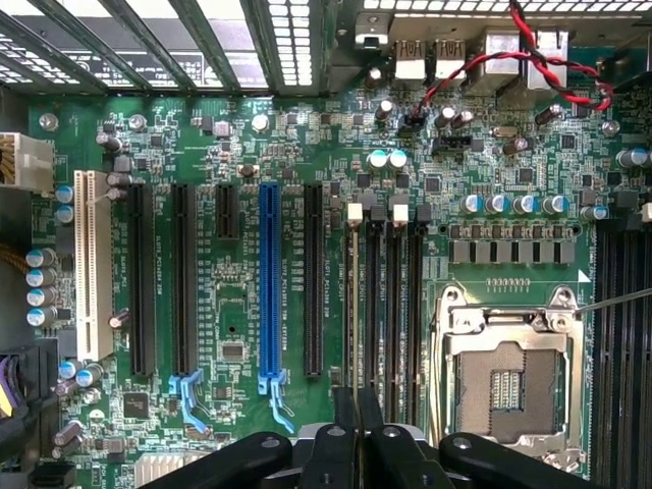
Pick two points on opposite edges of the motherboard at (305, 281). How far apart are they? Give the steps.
True span ~ 26.8 cm
Edge pixels: (43, 289), (594, 274)
Apparent span = sqrt((594 - 43)**2 + (289 - 274)**2) = 551 px
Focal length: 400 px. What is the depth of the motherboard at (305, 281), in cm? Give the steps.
Distance from the camera = focal length * true span / apparent span = 400 * 26.8 / 551 = 19.5 cm
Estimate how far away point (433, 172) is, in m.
0.195
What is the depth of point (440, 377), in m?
0.196
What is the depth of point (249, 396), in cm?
19.7
